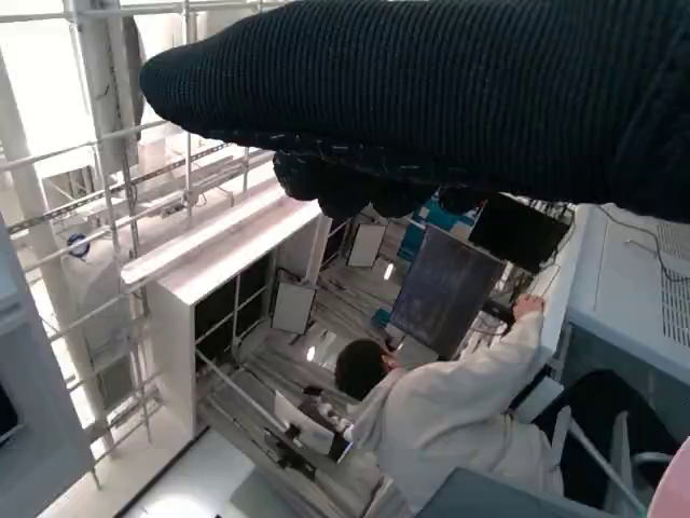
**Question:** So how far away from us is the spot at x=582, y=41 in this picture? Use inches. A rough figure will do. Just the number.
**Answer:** 2

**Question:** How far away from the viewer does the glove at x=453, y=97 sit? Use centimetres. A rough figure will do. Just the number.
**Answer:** 6

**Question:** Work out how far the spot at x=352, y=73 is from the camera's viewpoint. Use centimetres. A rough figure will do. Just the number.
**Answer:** 6

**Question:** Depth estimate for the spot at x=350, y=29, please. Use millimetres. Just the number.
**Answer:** 63

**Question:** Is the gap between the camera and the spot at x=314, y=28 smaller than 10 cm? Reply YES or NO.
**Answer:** YES

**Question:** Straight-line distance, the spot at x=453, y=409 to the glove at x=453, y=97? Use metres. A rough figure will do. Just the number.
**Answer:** 1.00

